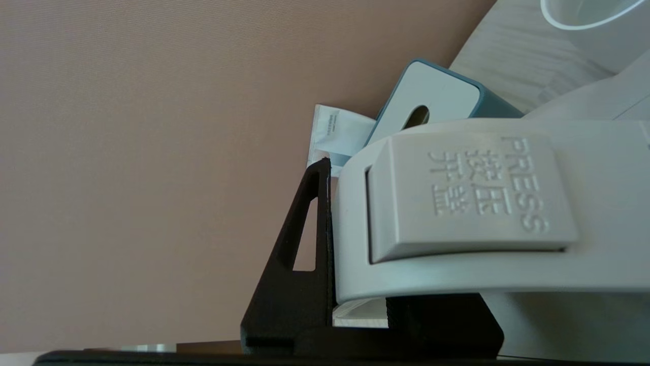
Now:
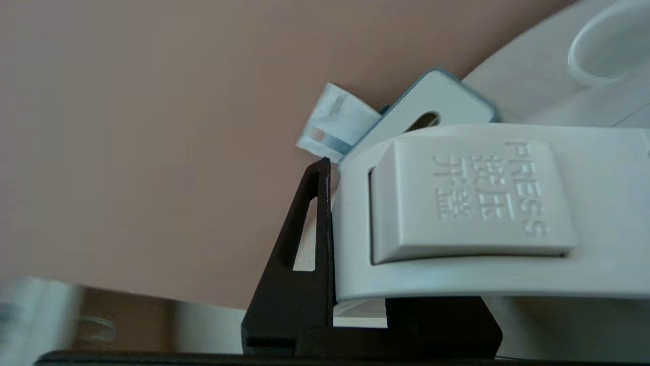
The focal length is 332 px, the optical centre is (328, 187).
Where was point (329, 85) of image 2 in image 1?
[318, 107]
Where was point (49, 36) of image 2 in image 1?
[58, 147]
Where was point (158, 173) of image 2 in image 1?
[187, 233]
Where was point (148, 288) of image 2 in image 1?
[214, 335]
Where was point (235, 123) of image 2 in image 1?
[240, 170]
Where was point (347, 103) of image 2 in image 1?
[341, 119]
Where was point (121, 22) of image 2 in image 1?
[109, 116]
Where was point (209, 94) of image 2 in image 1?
[207, 152]
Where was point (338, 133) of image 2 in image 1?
[341, 150]
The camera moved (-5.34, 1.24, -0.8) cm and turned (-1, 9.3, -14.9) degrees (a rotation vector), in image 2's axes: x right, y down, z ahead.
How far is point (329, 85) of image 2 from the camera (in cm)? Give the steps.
Match in image 1: (318, 107)
Lens distortion: small
Corrected for the turn = (318, 107) rotated by (1, -9.3, 14.9) degrees = (286, 93)
Parallax in x = 286 - 329 = -43 px
Pixels from centre = 286 - 328 = -42 px
Depth = (focal length * move right - pixels from centre * move ahead) / parallax = (332 * (-5.34) - (-42) * (-0.8)) / (-43) = (-1772.88 - 33.6) / (-43) = -1806.48 / (-43) = 42.0 cm
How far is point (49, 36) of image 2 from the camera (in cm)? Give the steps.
Match in image 1: (58, 147)
Lens distortion: small
Corrected for the turn = (58, 147) rotated by (1, -9.3, 14.9) degrees = (-22, 47)
Parallax in x = -22 - 49 = -71 px
Pixels from centre = -22 - 328 = -350 px
Depth = (focal length * move right - pixels from centre * move ahead) / parallax = (332 * (-5.34) - (-350) * (-0.8)) / (-71) = (-1772.88 - 280) / (-71) = -2052.88 / (-71) = 28.9 cm
